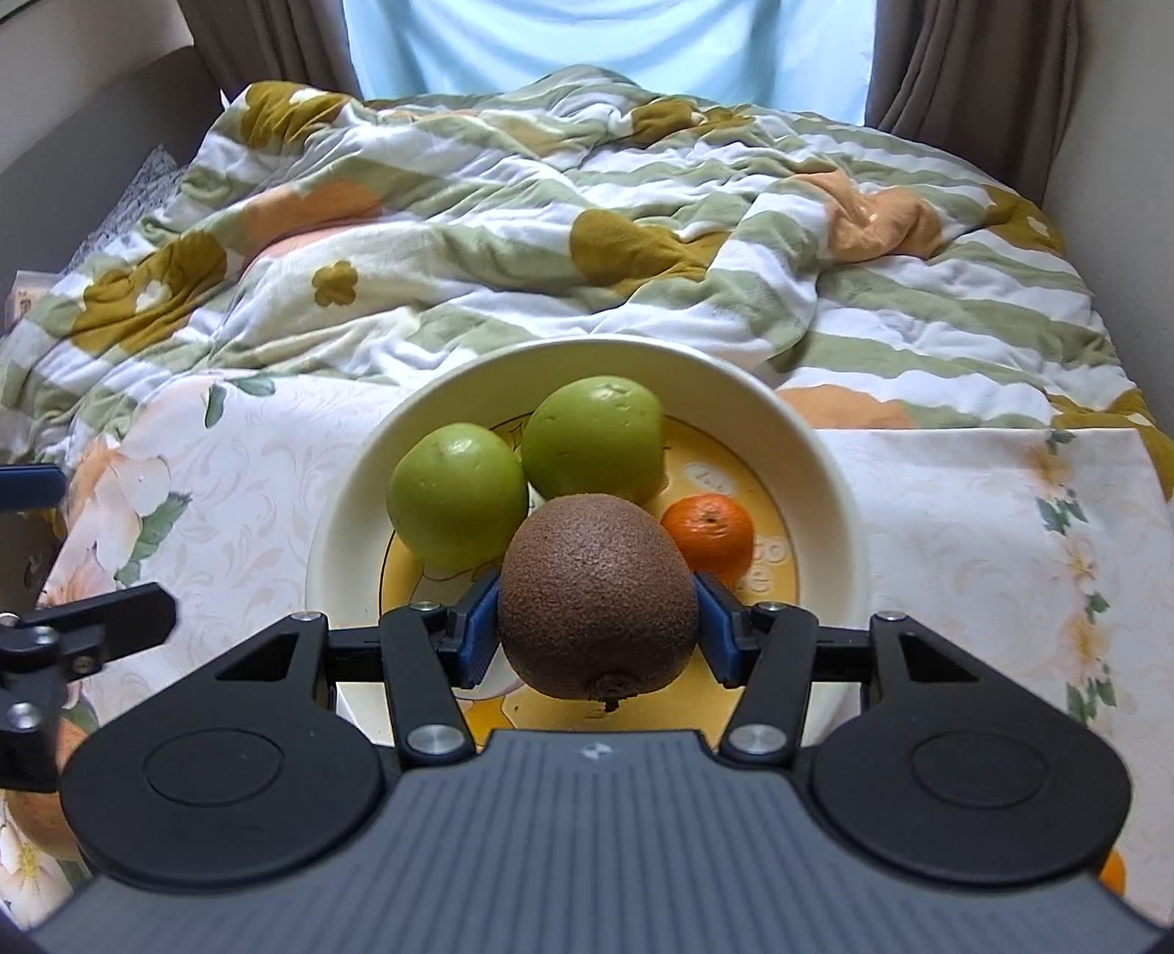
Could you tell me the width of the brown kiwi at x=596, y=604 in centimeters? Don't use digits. Four centimetres.
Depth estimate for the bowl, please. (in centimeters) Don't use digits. Twenty-two centimetres.
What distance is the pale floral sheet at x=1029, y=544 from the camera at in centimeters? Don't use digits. Nineteen centimetres.
